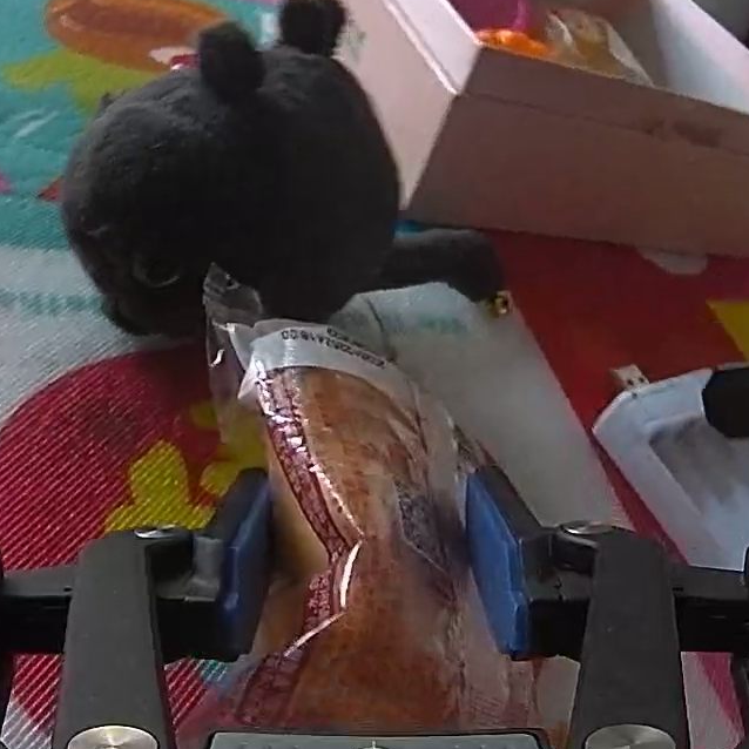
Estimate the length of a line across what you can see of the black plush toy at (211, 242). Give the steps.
Real size ≈ 8.0 cm
Opposite edges: (102, 307), (387, 139)
Apparent size = √((387 - 102)² + (307 - 139)²) = 331 px
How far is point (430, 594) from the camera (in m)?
0.116
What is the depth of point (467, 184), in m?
0.297
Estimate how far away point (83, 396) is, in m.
0.198
